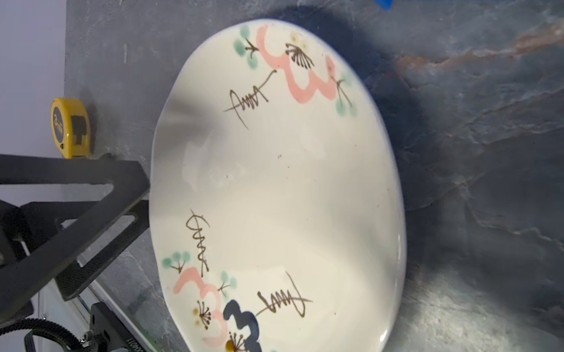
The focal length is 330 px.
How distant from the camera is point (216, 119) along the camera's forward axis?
223 millimetres

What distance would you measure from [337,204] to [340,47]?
74 millimetres

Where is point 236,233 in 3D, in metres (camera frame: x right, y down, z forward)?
(-0.027, 0.035, 0.214)

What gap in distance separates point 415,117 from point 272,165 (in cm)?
8.4

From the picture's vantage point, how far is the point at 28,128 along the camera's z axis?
483 mm

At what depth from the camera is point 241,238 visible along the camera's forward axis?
0.211 metres

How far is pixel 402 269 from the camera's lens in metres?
0.119

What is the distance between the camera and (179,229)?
0.248m

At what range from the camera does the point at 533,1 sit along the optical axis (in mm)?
109

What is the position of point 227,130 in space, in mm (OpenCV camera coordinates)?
(-33, -26, 217)

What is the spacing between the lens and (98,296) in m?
0.397

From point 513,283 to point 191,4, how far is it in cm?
25.8

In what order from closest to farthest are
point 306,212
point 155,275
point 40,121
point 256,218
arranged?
point 306,212 → point 256,218 → point 155,275 → point 40,121

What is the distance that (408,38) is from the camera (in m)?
0.140

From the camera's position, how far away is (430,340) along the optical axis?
132 millimetres

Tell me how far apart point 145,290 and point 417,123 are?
28.3 cm

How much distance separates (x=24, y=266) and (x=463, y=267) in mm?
177

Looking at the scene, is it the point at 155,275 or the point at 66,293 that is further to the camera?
the point at 155,275

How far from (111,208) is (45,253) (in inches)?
1.18

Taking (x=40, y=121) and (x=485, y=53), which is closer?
(x=485, y=53)

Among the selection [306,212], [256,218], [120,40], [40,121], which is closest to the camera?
[306,212]

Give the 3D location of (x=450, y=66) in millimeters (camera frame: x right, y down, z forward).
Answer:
(68, -41, 128)

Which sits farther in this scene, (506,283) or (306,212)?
(306,212)
